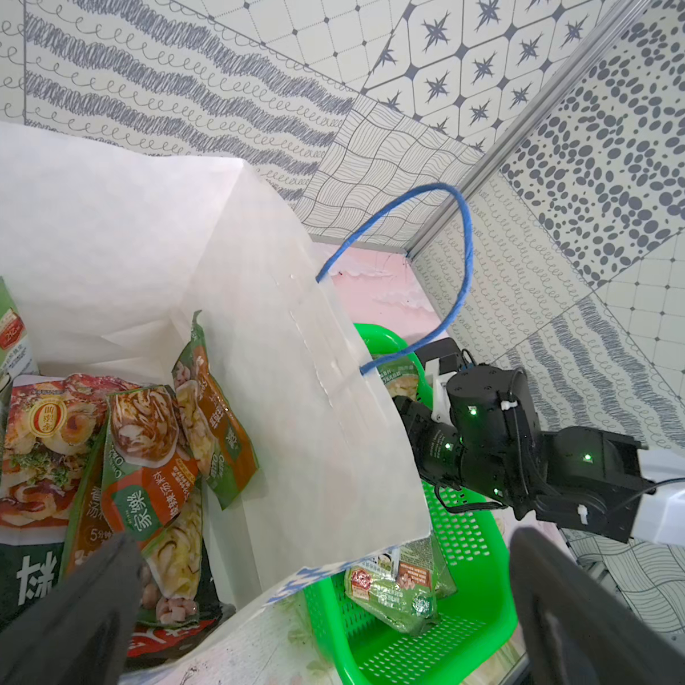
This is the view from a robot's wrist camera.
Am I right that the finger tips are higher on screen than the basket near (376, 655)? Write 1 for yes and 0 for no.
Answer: 1
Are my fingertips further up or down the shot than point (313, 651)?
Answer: up
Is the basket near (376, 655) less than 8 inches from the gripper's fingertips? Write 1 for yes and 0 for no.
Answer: 0
